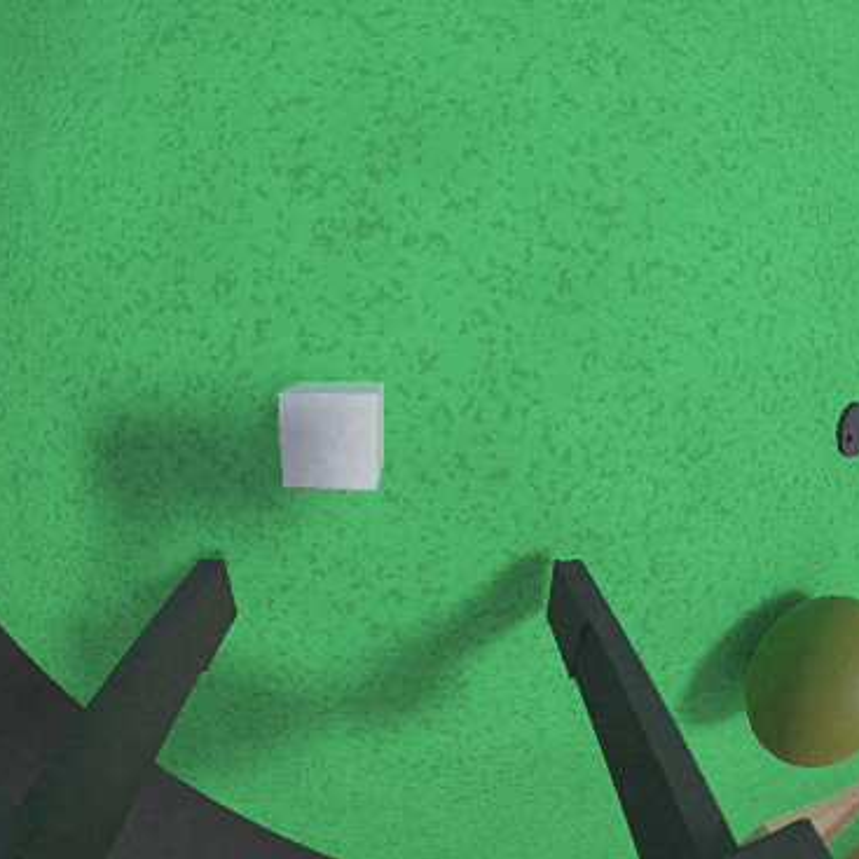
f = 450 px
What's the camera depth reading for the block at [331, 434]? 91 millimetres.
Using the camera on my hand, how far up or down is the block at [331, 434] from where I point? 45 millimetres up.
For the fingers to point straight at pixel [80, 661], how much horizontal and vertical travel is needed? 137 millimetres left, 59 millimetres down.
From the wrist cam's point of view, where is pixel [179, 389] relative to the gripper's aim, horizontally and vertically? 56 millimetres left, 53 millimetres up.
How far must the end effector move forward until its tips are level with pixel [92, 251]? 12 millimetres.
